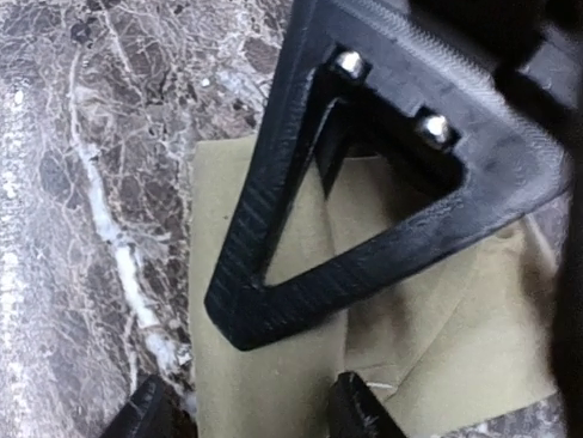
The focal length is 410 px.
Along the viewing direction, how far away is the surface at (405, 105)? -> approximately 7.1 centimetres
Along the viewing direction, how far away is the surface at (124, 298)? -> approximately 10.6 centimetres
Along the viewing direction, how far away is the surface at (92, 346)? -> approximately 10.0 centimetres
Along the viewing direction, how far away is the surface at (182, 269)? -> approximately 11.4 centimetres
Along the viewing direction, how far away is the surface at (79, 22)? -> approximately 12.1 centimetres
